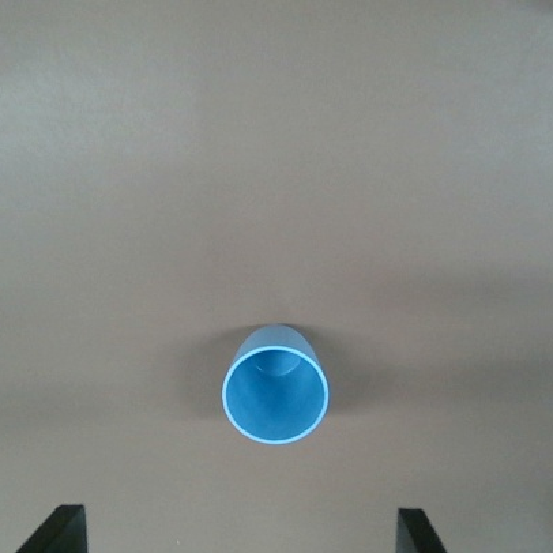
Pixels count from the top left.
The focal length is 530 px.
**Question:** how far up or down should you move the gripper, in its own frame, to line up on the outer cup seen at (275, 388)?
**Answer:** Down 30mm.

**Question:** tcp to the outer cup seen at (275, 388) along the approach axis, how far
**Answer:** Approximately 308mm.

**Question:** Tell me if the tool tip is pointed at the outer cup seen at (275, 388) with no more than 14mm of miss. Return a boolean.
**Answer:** False

